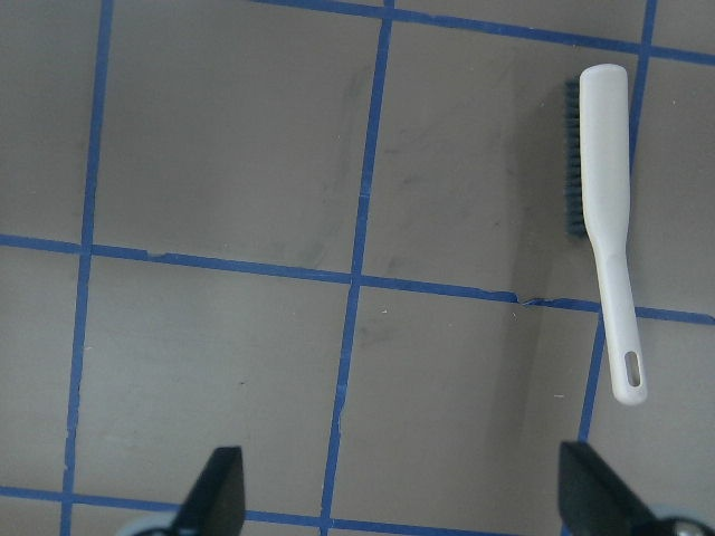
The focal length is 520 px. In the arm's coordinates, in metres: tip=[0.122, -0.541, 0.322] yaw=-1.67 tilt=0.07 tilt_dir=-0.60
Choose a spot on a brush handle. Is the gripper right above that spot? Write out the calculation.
Brush handle: at (604, 83)
Spot straight below the gripper: (363, 318)
Gap right in the picture ≈ 0.196 m
Gap up in the picture ≈ 0.196 m
Picture right, in the arm's axes = (cos(yaw), sin(yaw)) = (cos(-1.67), sin(-1.67)) = (-0.099, -0.995)
Picture up, in the arm's axes = (-sin(yaw), cos(yaw)) = (0.995, -0.099)
Move = gap right × picture right + gap up × picture up = 0.196 × (-0.099, -0.995) + 0.196 × (0.995, -0.099) = (0.176, -0.214) m
Goal = tip + move = (0.122, -0.541) + (0.176, -0.214) = (0.298, -0.755) m
Length of the move = √(0.176² + (-0.214)²) = 0.277 m
Lined up (within 0.02 m)? 0.277 ≥ 0.02, so no
